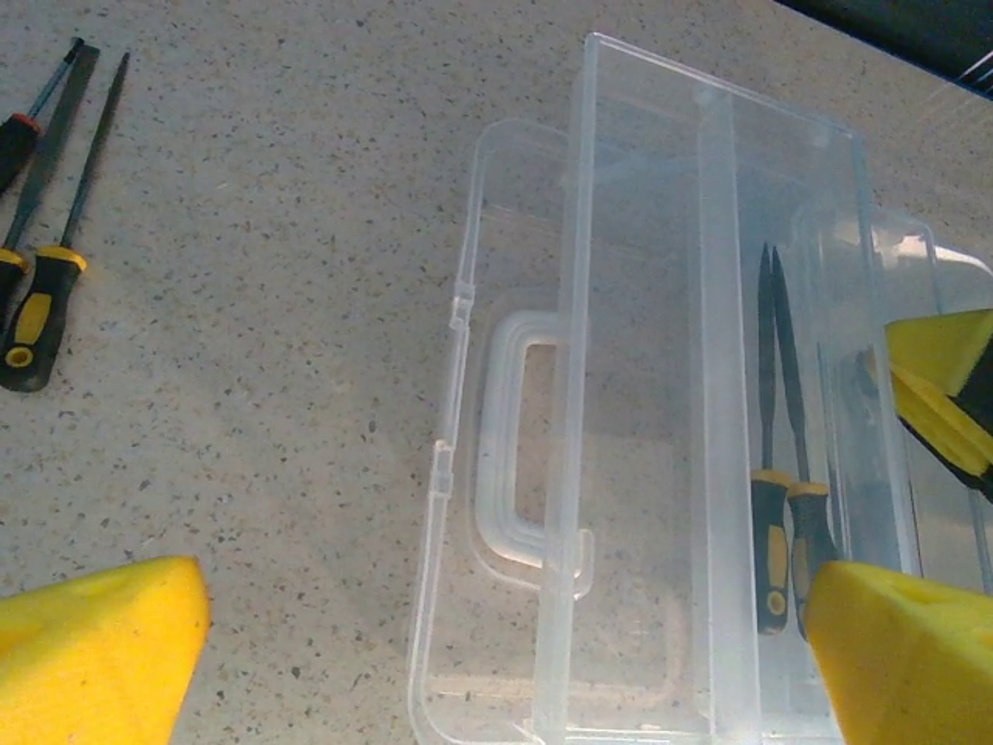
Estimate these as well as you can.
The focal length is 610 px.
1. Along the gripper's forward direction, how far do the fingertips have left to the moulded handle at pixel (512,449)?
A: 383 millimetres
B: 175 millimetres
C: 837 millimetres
B
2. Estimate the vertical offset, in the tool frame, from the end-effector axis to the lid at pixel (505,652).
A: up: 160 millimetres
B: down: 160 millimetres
B
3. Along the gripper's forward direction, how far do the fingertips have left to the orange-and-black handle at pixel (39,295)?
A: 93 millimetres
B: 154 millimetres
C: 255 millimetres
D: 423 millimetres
B
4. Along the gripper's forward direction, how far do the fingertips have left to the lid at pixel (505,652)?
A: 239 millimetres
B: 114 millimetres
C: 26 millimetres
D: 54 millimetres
B
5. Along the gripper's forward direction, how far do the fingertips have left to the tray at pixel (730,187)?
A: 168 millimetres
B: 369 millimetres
A
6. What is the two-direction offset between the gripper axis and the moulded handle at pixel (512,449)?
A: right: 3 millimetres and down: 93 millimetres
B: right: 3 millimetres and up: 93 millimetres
A
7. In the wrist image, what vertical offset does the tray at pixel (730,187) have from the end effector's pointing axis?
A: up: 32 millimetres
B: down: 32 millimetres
A
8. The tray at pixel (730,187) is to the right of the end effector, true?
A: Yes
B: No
A
